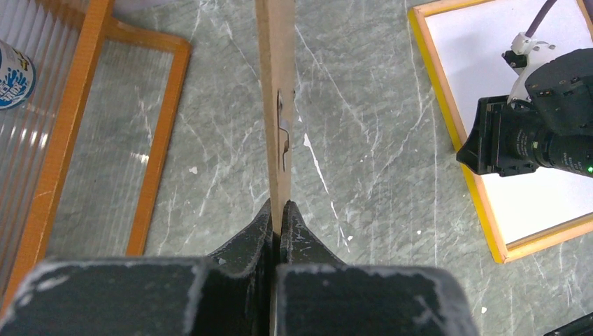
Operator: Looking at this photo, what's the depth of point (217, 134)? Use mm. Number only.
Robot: 465
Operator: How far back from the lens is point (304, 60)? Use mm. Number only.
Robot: 489
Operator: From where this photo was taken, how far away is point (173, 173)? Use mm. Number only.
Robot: 453
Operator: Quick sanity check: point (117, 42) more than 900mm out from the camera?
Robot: No.
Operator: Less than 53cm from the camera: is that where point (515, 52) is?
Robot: Yes.
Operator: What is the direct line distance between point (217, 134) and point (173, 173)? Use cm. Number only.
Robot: 8.8
